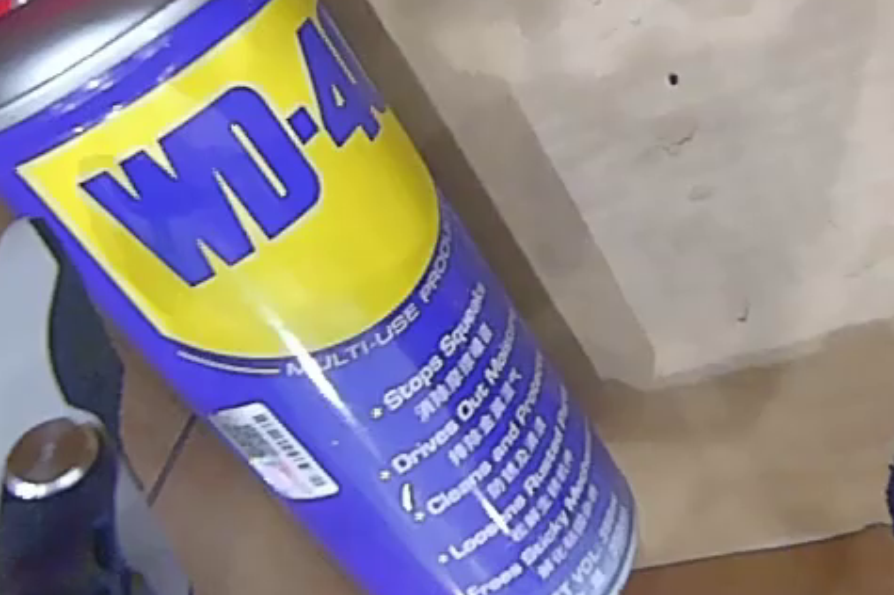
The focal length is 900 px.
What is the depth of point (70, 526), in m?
0.08
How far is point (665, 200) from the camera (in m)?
0.20
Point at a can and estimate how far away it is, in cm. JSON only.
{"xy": [175, 106], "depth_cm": 13.2}
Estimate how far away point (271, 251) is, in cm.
14.4
